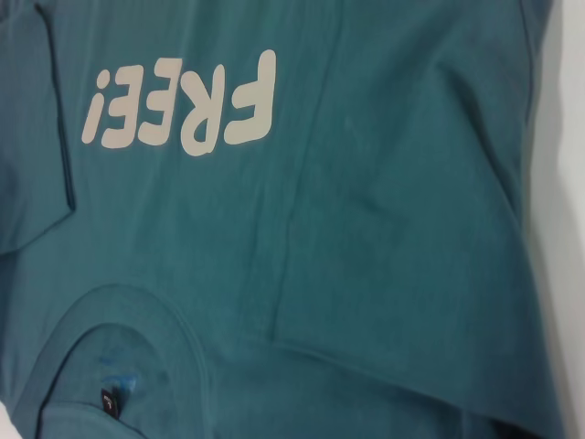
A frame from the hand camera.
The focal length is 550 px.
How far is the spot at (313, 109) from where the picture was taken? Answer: Close to 270 millimetres.
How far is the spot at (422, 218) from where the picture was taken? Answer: Close to 224 millimetres.
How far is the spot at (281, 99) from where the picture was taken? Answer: Close to 284 millimetres.
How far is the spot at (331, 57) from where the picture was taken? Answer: Close to 267 millimetres.
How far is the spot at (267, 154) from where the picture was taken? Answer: Close to 285 millimetres.
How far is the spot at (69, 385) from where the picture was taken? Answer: Close to 363 millimetres.
